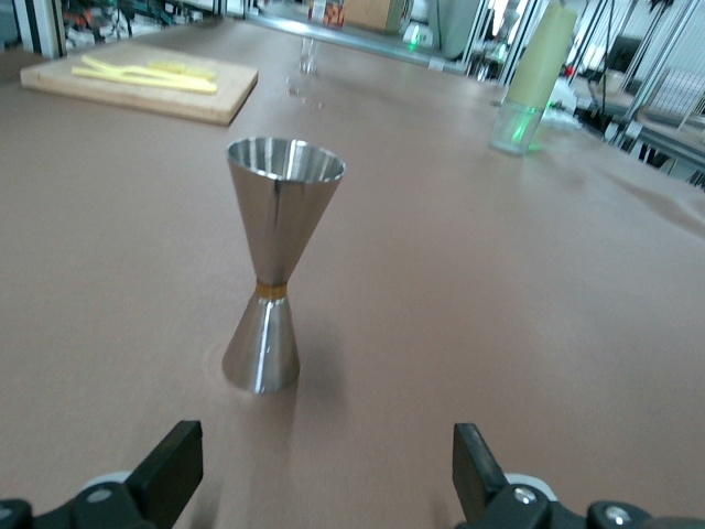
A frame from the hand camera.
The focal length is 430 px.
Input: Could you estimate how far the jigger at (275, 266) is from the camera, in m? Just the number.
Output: 0.185
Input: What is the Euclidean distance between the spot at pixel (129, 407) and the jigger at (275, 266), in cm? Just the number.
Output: 9.3
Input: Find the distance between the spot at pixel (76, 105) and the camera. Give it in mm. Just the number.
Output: 497
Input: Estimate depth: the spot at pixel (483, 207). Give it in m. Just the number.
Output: 0.507
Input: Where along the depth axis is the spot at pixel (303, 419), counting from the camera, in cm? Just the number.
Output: 20.6
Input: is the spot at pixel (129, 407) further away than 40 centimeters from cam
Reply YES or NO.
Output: NO
